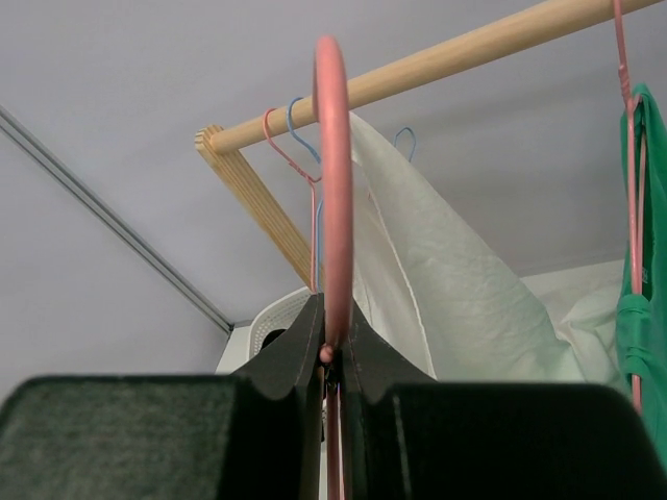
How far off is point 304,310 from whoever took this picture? about 12.4 centimetres
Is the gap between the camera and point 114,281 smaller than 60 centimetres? no
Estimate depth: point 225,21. about 63.6 centimetres
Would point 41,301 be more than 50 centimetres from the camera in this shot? yes
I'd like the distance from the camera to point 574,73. about 58.9 centimetres
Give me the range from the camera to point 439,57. about 34.5 centimetres
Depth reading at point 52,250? about 87.7 centimetres
